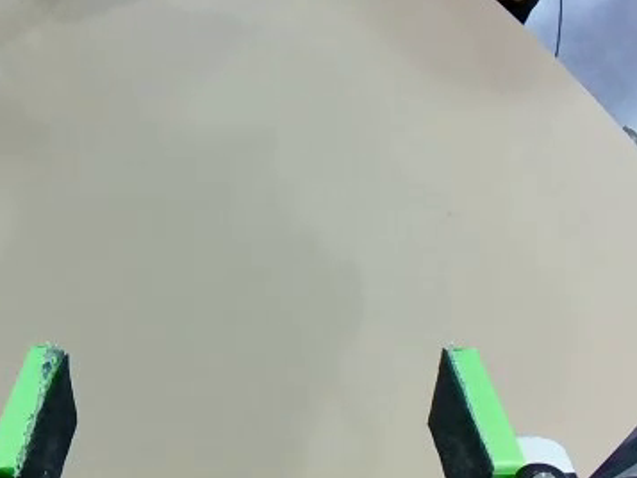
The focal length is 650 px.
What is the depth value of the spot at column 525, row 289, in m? 0.406m
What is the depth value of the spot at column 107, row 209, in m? 0.371m
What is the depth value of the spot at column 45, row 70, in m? 0.415m
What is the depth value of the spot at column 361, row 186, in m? 0.418m
